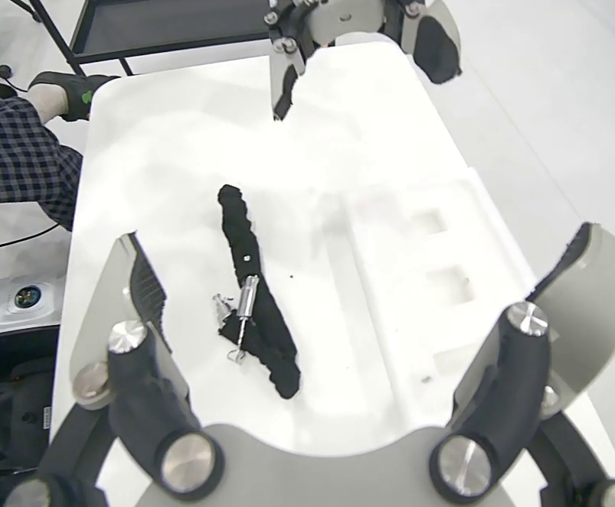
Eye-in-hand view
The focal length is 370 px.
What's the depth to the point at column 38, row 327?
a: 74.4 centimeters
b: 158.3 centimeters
a
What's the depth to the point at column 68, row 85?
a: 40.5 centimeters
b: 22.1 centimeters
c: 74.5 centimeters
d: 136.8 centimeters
c
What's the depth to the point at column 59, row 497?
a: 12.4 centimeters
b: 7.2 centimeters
b
